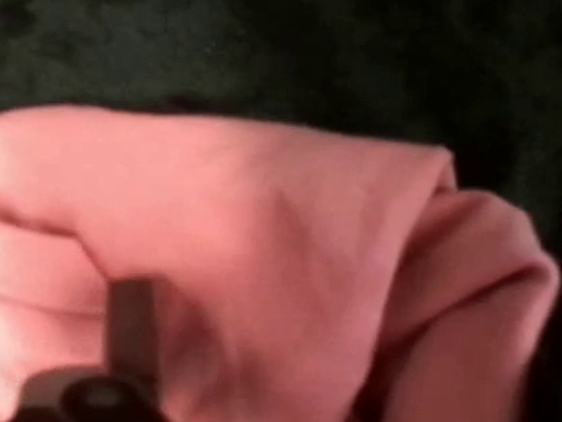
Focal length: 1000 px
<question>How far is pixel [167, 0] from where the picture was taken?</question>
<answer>around 16.8 centimeters</answer>
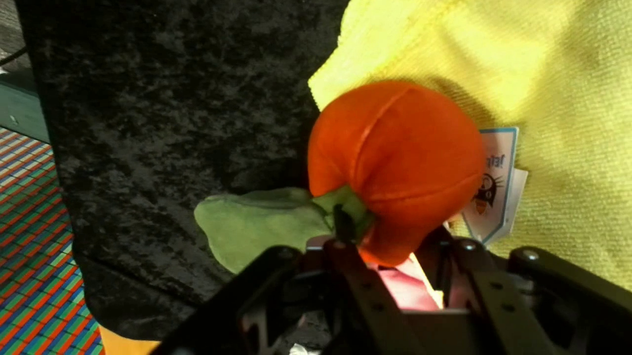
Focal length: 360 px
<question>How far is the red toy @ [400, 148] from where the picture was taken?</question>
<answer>around 13.6 centimeters</answer>
